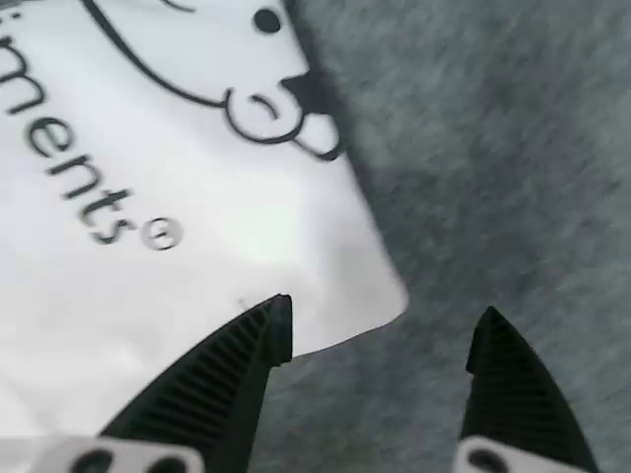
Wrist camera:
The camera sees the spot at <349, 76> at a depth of 18.4 centimetres.
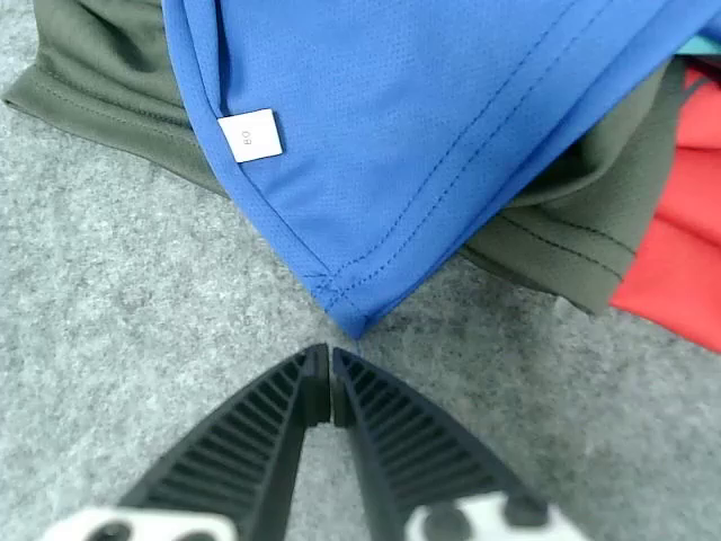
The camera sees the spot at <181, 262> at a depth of 17.8 centimetres.
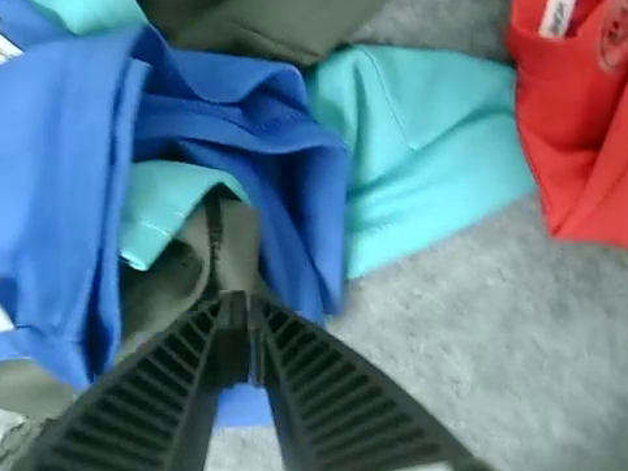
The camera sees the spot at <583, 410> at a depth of 27.1 centimetres.
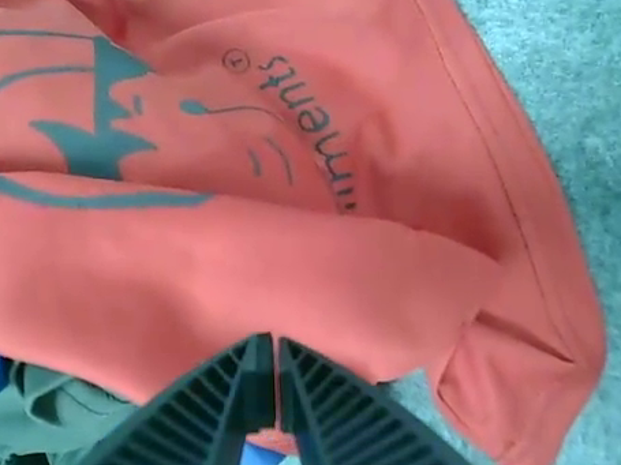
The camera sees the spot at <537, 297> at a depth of 24.4 centimetres.
